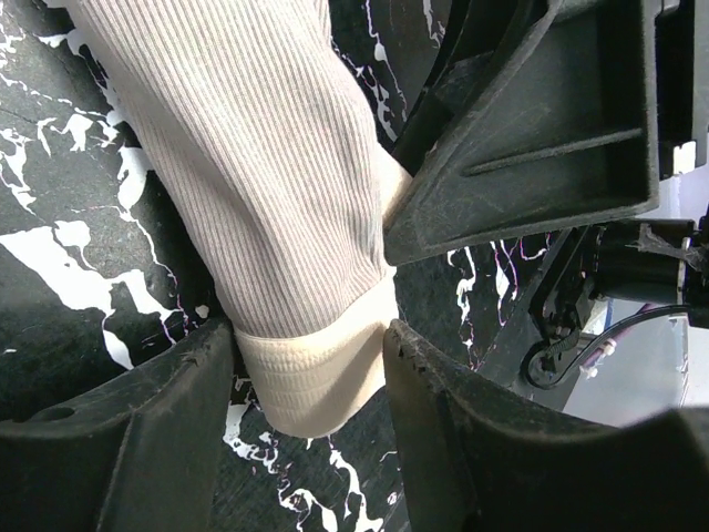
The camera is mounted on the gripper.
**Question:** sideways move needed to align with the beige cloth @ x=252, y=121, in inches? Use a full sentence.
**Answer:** The side offset from the fingertips to the beige cloth @ x=252, y=121 works out to 0.5 in left.

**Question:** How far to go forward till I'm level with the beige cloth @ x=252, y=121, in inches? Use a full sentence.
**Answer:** The gripper's remaining advance to be level with the beige cloth @ x=252, y=121 is 0.7 in.

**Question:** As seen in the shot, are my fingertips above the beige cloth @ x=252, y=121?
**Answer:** No.

